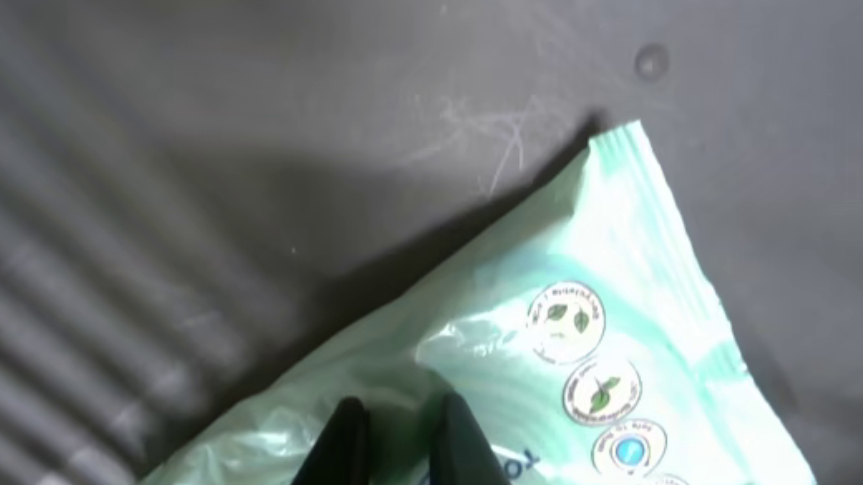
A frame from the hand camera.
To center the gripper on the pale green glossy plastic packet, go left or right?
Right.
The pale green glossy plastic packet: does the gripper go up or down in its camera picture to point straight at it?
Up.
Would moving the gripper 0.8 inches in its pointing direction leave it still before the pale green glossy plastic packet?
Nope.
